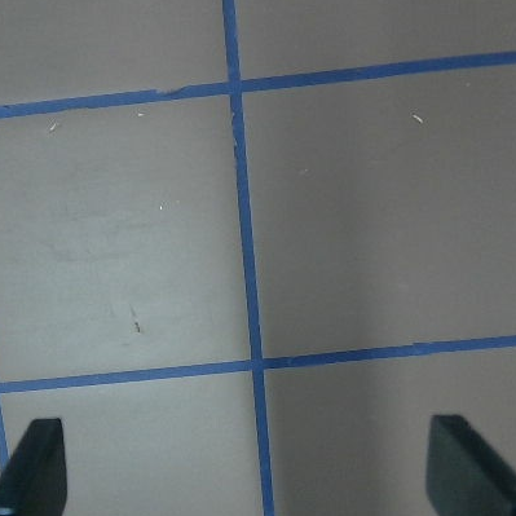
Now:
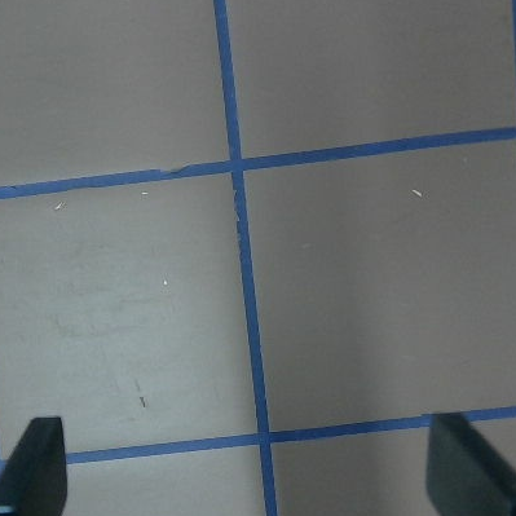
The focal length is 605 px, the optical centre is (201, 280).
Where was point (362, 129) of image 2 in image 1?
[365, 52]
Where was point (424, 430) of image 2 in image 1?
[416, 358]
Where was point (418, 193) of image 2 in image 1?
[419, 119]
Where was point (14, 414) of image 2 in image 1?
[10, 338]
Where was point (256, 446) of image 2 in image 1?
[249, 373]
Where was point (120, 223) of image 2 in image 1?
[116, 145]
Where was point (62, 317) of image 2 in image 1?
[57, 241]
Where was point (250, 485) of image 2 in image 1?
[242, 410]
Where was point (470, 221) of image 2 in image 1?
[470, 149]
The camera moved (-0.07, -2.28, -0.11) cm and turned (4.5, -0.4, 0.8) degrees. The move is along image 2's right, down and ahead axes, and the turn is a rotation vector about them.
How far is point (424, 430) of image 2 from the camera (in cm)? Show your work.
Same point in image 1: (416, 358)
Lens distortion: small
With the camera's turn undone = (416, 358) rotated by (-4.5, 0.4, -0.8) degrees = (425, 404)
Shift in y = 404 − 430 = -26 px
Pixels from centre = 404 − 280 = 124 px
Depth = (focal length × move down − pixels from centre × move ahead) ÷ shift = (605 × (-2.28) − 124 × (-0.11)) ÷ (-26) = (-1379.4 − (-13.64)) ÷ (-26) = -1365.76 ÷ (-26) = 52.5 cm
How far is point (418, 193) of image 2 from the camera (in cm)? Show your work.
Same point in image 1: (419, 119)
Lens distortion: small
With the camera's turn undone = (419, 119) rotated by (-4.5, 0.4, -0.8) degrees = (418, 166)
Shift in y = 166 − 193 = -27 px
Pixels from centre = 166 − 280 = -114 px
Depth = (focal length × move down − pixels from centre × move ahead) ÷ shift = (605 × (-2.28) − (-114) × (-0.11)) ÷ (-27) = (-1379.4 − 12.54) ÷ (-27) = -1391.94 ÷ (-27) = 51.6 cm
